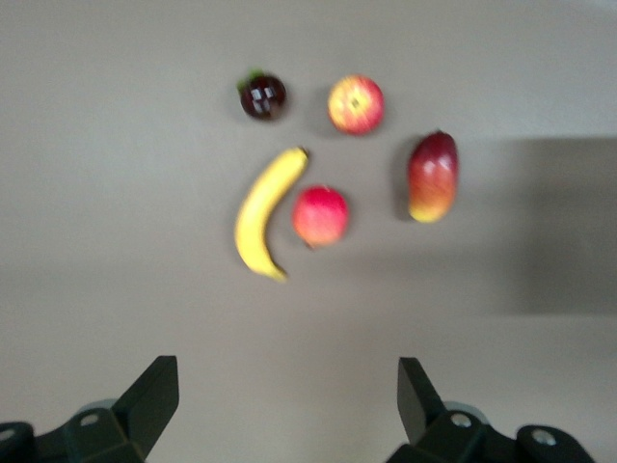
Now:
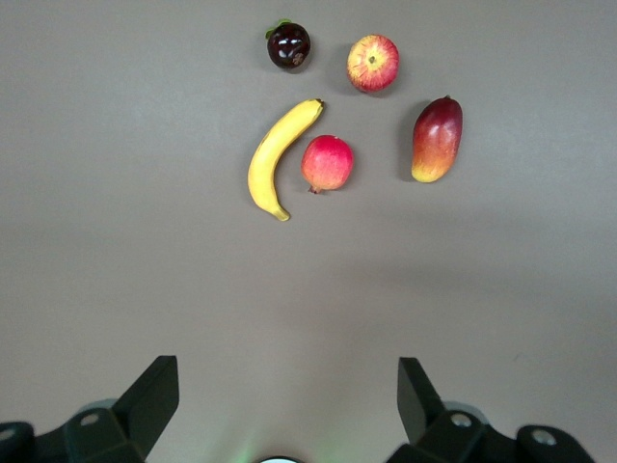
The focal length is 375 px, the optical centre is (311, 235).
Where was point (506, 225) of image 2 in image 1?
[517, 254]
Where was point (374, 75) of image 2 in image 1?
[359, 118]
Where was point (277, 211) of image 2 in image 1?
[271, 271]
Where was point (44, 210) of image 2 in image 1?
[14, 300]
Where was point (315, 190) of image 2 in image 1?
[310, 245]
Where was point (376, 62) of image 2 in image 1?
[359, 105]
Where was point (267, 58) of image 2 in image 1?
[241, 111]
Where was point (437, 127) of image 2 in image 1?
[432, 165]
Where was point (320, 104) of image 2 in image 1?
[304, 154]
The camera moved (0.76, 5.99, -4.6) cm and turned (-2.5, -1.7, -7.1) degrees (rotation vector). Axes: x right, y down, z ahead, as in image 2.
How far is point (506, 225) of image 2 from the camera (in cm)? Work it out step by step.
In image 1: (517, 254)
Lens distortion: small
With the camera's turn undone = (517, 254) rotated by (2.5, 1.7, 7.1) degrees = (528, 264)
Parallax in y = 264 - 225 = 39 px
Pixels from centre = 264 - 235 = 29 px
Depth = (focal length * move down - pixels from centre * move ahead) / parallax = (375 * 5.99 - 29 * (-4.6)) / 39 = (2246.25 - (-133.4)) / 39 = 2379.65 / 39 = 61.0 cm
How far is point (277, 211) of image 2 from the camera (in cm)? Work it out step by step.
In image 1: (271, 271)
Lens distortion: small
With the camera's turn undone = (271, 271) rotated by (2.5, 1.7, 7.1) degrees = (279, 250)
Parallax in y = 250 - 211 = 39 px
Pixels from centre = 250 - 235 = 15 px
Depth = (focal length * move down - pixels from centre * move ahead) / parallax = (375 * 5.99 - 15 * (-4.6)) / 39 = (2246.25 - (-69)) / 39 = 2315.25 / 39 = 59.4 cm
